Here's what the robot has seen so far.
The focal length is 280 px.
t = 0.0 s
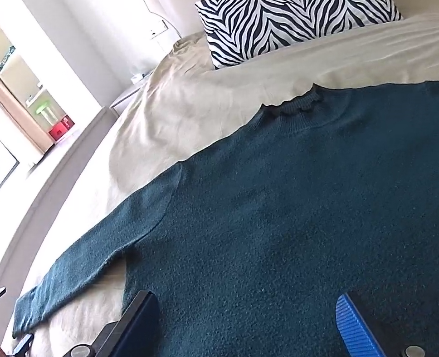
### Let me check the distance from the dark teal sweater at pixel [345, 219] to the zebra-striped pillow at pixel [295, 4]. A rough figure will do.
about 0.72m

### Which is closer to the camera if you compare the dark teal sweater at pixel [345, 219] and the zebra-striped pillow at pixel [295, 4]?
the dark teal sweater

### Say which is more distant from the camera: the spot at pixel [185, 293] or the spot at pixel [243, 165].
the spot at pixel [243, 165]

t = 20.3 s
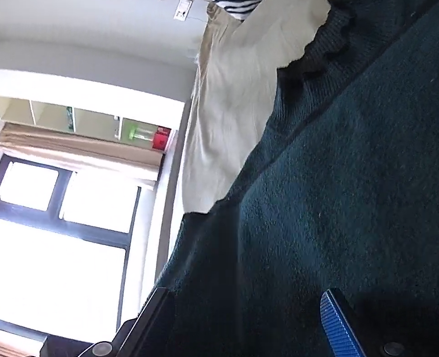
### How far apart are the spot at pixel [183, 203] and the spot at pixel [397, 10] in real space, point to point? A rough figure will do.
about 0.56m

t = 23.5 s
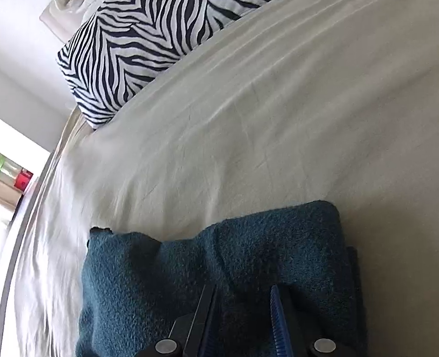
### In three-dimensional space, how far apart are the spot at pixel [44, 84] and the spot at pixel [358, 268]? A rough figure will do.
about 2.26m

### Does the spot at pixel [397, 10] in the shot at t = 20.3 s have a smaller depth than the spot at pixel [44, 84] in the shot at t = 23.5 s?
yes

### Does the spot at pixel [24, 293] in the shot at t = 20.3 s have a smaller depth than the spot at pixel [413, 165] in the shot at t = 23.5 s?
no

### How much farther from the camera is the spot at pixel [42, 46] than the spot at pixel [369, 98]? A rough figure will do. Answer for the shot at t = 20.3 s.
about 1.90m

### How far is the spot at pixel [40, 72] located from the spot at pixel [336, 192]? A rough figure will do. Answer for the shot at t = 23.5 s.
about 2.20m

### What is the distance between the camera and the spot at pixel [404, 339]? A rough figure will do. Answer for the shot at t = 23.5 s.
about 0.09m

